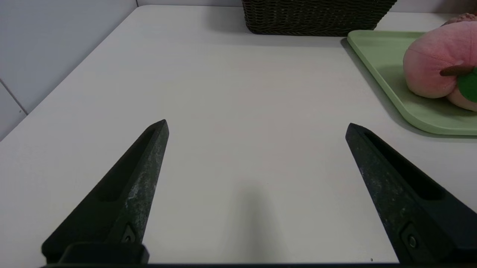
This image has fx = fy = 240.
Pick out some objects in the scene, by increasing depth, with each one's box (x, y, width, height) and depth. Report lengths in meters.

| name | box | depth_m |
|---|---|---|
| pink plush peach | [403, 21, 74, 90] | 0.263 |
| green tray | [347, 30, 130, 105] | 0.392 |
| black wicker basket | [242, 0, 155, 36] | 0.413 |

